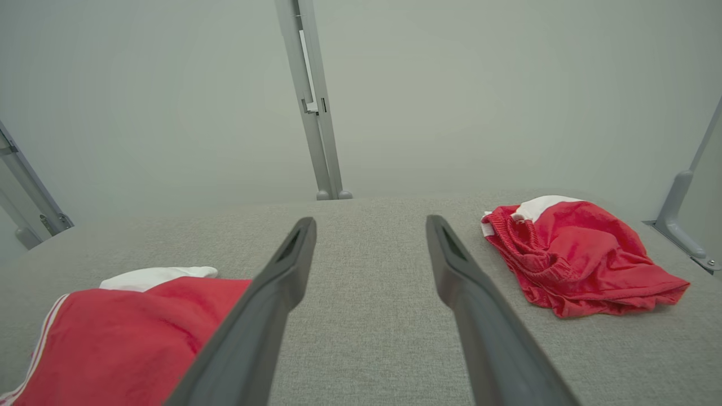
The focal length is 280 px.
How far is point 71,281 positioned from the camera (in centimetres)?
37.7

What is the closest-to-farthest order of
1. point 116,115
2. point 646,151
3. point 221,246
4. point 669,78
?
point 221,246 → point 669,78 → point 646,151 → point 116,115

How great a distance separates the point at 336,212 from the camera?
464 millimetres

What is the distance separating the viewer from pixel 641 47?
577 millimetres

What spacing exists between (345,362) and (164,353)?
0.493 feet

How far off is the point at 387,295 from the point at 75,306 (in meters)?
0.316

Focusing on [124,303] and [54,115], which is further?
[54,115]

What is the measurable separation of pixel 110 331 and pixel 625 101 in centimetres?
100.9

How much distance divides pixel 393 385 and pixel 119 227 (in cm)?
57.4

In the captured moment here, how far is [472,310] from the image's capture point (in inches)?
2.76

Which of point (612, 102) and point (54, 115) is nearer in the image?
point (612, 102)

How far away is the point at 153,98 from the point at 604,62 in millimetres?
1126

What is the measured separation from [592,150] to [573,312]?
0.653m

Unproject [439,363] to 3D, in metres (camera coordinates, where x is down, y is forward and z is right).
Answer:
(0.135, 0.229, 0.066)

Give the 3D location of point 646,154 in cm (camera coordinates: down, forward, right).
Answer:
(-12.2, 68.8, 74.2)

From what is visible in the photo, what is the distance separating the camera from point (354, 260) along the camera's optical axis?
1.134 feet

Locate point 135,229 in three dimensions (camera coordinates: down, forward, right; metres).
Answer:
(0.051, 0.493, -0.407)

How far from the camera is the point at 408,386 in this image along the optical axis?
21.7 cm

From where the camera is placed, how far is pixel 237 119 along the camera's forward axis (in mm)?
755

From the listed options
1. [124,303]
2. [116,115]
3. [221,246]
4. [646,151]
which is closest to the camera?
[124,303]

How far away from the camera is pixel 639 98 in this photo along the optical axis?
627mm

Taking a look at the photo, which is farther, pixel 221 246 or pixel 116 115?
pixel 116 115

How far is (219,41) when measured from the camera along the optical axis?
0.660m
